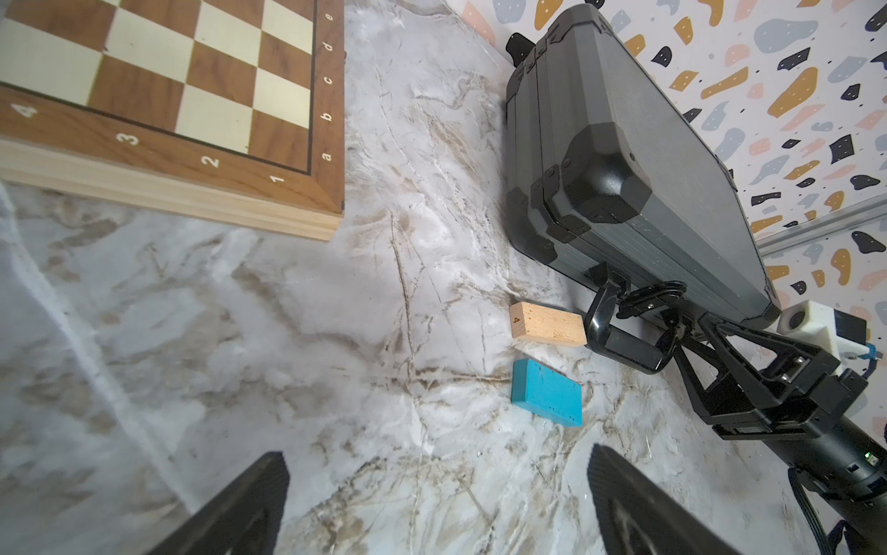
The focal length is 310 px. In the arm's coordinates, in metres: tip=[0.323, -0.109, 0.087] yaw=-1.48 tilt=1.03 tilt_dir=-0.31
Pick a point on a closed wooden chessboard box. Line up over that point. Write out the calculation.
Closed wooden chessboard box: at (167, 97)
Spot straight below the gripper: (353, 459)
Offset right in the image ≈ -0.108 m
Offset up in the image ≈ 0.129 m
Image right, in the arm's axes = (cos(yaw), sin(yaw)) = (cos(-1.48), sin(-1.48)) = (0.091, -0.996)
Image up, in the arm's axes = (-sin(yaw), cos(yaw)) = (0.996, 0.091)
Move = offset right × image right + offset up × image up = -0.108 × (0.091, -0.996) + 0.129 × (0.996, 0.091) = (0.119, 0.119) m
Target = tip + move = (0.323, -0.109) + (0.119, 0.119) = (0.442, 0.010) m
Length of the move = √(0.119² + 0.119²) = 0.168 m
Lined up before the move (within 0.02 m)? 0.168 ≥ 0.02, so no
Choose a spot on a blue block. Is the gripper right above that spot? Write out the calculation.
Blue block: at (547, 391)
Spot straight below the gripper: (353, 459)
Offset right in the image ≈ 0.131 m
Offset up in the image ≈ 0.039 m
Image right, in the arm's axes = (cos(yaw), sin(yaw)) = (cos(-1.48), sin(-1.48)) = (0.091, -0.996)
Image up, in the arm's axes = (-sin(yaw), cos(yaw)) = (0.996, 0.091)
Move = offset right × image right + offset up × image up = 0.131 × (0.091, -0.996) + 0.039 × (0.996, 0.091) = (0.051, -0.127) m
Target = tip + move = (0.323, -0.109) + (0.051, -0.127) = (0.374, -0.236) m
Length of the move = √(0.051² + (-0.127)²) = 0.137 m
Lined up (within 0.02 m)? 0.137 ≥ 0.02, so no
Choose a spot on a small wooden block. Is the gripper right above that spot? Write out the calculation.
Small wooden block: at (547, 324)
Spot straight below the gripper: (353, 459)
Offset right in the image ≈ 0.140 m
Offset up in the image ≈ 0.087 m
Image right, in the arm's axes = (cos(yaw), sin(yaw)) = (cos(-1.48), sin(-1.48)) = (0.091, -0.996)
Image up, in the arm's axes = (-sin(yaw), cos(yaw)) = (0.996, 0.091)
Move = offset right × image right + offset up × image up = 0.140 × (0.091, -0.996) + 0.087 × (0.996, 0.091) = (0.099, -0.132) m
Target = tip + move = (0.323, -0.109) + (0.099, -0.132) = (0.422, -0.241) m
Length of the move = √(0.099² + (-0.132)²) = 0.165 m
Lined up (within 0.02 m)? 0.165 ≥ 0.02, so no
